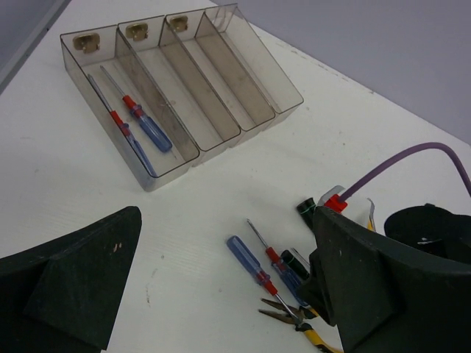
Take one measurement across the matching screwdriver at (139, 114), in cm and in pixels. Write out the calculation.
Real span ≈ 16.9 cm
Edge pixels: (100, 66), (169, 150)
Span in the image = sqrt((169 - 100)^2 + (150 - 66)^2) = 109 px
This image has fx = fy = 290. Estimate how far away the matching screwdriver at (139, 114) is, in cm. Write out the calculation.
Depth = focal length * real span / span in the image = 290 * 16.9 / 109 = 45.0 cm
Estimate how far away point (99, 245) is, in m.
0.107
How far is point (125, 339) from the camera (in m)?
0.330
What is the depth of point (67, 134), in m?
0.383
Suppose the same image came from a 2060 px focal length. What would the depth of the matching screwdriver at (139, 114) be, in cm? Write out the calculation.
Depth = focal length * real span / span in the image = 2060 * 16.9 / 109 = 319.4 cm
